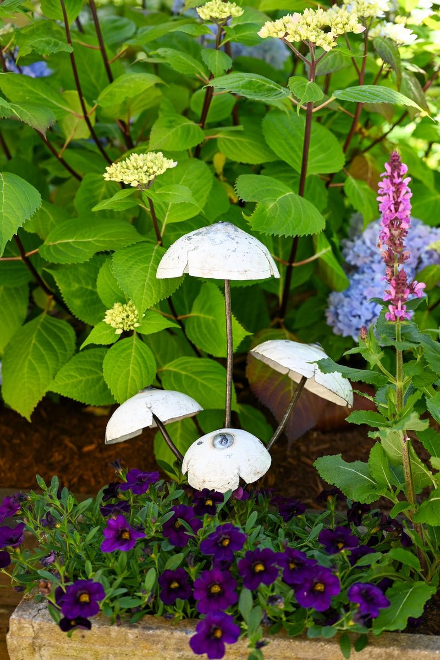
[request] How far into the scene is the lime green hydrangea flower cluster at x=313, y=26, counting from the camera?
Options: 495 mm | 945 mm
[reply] 945 mm
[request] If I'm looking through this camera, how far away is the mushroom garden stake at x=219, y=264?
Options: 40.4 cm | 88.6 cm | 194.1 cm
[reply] 88.6 cm
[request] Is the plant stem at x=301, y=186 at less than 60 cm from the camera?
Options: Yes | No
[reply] No
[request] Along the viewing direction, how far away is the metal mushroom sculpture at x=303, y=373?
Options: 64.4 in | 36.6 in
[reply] 36.6 in
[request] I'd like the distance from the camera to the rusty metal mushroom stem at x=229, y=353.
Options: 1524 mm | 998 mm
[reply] 998 mm
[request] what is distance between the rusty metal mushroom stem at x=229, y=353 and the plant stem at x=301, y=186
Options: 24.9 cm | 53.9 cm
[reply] 24.9 cm
